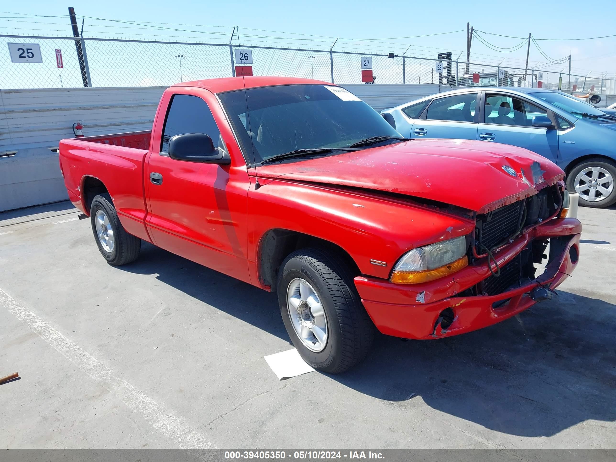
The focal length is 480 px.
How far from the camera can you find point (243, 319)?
13.2 feet

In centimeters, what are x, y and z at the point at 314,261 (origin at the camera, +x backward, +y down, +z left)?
(-293, 19, -4)

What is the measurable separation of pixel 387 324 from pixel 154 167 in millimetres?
2546

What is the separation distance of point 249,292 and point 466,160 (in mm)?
2409

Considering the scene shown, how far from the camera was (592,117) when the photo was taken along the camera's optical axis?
270 inches

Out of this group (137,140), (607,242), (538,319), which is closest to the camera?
(538,319)

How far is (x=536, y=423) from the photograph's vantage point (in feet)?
8.43

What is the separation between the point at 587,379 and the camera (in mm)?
2910

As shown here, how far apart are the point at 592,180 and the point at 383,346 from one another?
4973 millimetres

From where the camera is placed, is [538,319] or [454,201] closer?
[454,201]

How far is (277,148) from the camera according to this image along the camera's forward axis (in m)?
3.53

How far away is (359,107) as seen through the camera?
14.0 feet

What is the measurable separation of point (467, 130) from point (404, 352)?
488 centimetres

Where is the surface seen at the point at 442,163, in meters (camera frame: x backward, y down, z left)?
(-3.01, -0.42, -0.83)

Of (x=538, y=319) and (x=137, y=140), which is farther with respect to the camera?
(x=137, y=140)

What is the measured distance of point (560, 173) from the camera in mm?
3533

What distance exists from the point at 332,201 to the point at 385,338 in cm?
128

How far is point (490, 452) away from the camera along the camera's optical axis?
2.39m

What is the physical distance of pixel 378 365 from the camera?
10.5 ft

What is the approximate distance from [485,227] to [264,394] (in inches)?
66.1

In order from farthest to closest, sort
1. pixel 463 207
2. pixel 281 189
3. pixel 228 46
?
pixel 228 46 > pixel 281 189 > pixel 463 207

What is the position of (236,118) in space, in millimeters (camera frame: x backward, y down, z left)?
(-3594, -840, 529)

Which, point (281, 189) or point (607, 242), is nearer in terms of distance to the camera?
point (281, 189)
